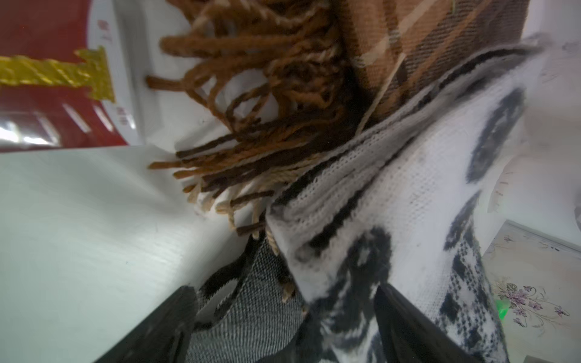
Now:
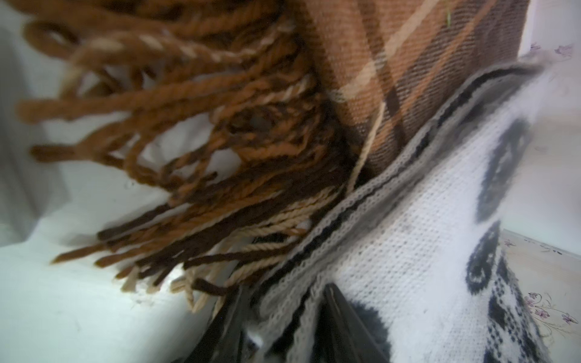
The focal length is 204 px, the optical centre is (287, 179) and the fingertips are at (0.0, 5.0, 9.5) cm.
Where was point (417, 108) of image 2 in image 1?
[421, 82]
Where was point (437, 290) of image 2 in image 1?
[430, 233]
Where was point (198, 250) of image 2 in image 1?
[244, 178]
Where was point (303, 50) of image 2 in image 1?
[335, 23]
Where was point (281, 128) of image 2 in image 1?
[316, 82]
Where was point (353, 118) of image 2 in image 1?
[369, 82]
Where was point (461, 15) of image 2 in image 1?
[465, 4]
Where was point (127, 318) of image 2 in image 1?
[188, 229]
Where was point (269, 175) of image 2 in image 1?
[300, 124]
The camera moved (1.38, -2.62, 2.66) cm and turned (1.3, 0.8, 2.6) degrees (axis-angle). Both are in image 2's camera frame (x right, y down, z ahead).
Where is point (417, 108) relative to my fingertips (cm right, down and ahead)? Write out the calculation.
Match in image 1: (421, 82)
Lens distortion: small, but non-square pixels can throw off triangulation
Estimated depth ≈ 11.2 cm
Right of the camera ≈ 7.1 cm
Down from the camera ≈ -3.6 cm
Offset = (right, down, depth) − fingertips = (7.1, -3.6, 11.2) − (0.0, 5.0, 9.5) = (7.1, -8.6, 1.7) cm
Between the fingers? no
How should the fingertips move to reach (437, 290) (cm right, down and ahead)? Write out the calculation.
Match in image 1: (430, 233)
Lens distortion: small
With the camera's turn undone = (430, 233) rotated by (-1.3, -0.8, -2.6) degrees = (429, 231)
Shift in y = 231 − 290 = -59 px
Pixels from centre = 231 − 179 = 52 px
Depth = (focal length × move down − pixels from centre × move ahead) / shift = (204 × (-2.62) − 52 × 2.66) / (-59) = (-534.48 − 138.32) / (-59) = -672.8 / (-59) = 11.4 cm
Right of the camera ≈ 8.4 cm
Down from the camera ≈ 5.9 cm
Offset = (right, down, depth) − fingertips = (8.4, 5.9, 11.4) − (0.0, 5.0, 9.5) = (8.4, 0.9, 1.9) cm
Between the fingers? no
